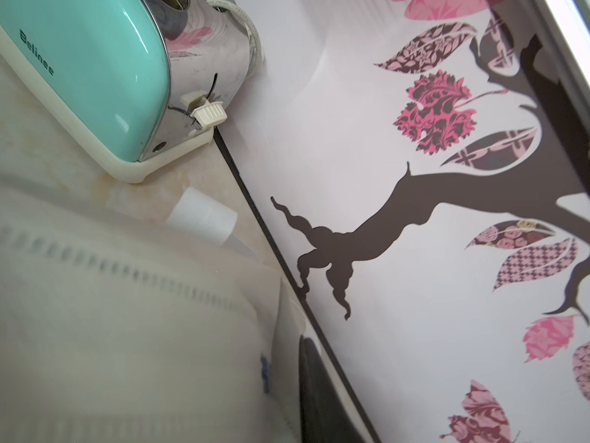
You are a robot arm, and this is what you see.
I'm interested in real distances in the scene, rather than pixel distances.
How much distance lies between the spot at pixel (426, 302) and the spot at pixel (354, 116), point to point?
roughly 27.8 cm
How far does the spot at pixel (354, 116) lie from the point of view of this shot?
35.2 cm, roughly.
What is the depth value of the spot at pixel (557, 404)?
About 34.4 cm.
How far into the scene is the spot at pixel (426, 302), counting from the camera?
Around 38.9 cm.
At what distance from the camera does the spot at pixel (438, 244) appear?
Depth: 35.2 cm.
